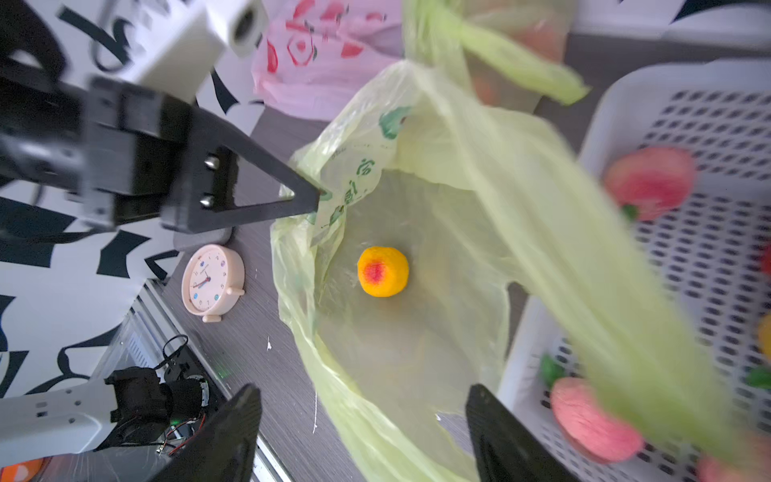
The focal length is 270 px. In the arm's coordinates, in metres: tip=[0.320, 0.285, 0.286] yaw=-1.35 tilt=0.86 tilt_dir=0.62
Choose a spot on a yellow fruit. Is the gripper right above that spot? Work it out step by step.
Yellow fruit: pixel (384, 266)
Spot straight below the gripper: (464, 355)
Offset right in the image: about -0.086 m
Offset up in the image: about 0.100 m
Image right, in the arm's axes = (cos(yaw), sin(yaw)) = (cos(-1.35), sin(-1.35)) = (0.219, -0.976)
Image up, in the arm's axes = (-sin(yaw), cos(yaw)) = (0.976, 0.219)
Move = offset right * image right + offset up * image up = -0.086 * (0.219, -0.976) + 0.100 * (0.976, 0.219) = (0.079, 0.106) m
Target = tip + move = (0.320, 0.285) + (0.079, 0.106) = (0.399, 0.391) m
Distance to move = sqrt(0.079^2 + 0.106^2) = 0.132 m
Lined up (within 0.02 m)? 0.132 >= 0.02, so no
